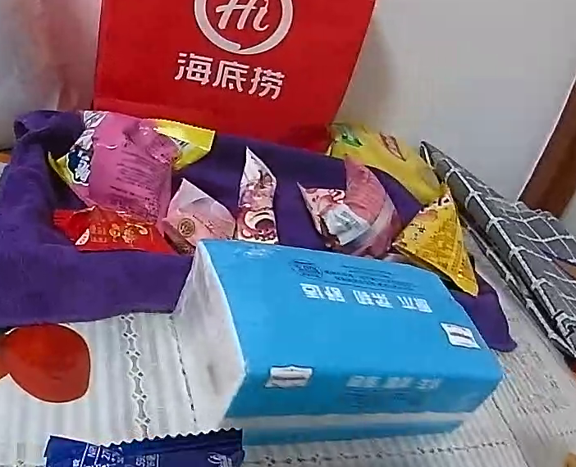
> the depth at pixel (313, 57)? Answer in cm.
44.9 centimetres.
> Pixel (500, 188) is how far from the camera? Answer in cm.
78.1 centimetres.
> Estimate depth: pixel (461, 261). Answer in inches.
14.1 inches.
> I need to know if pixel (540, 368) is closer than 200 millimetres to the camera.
No.
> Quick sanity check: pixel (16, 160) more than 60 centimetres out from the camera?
No.
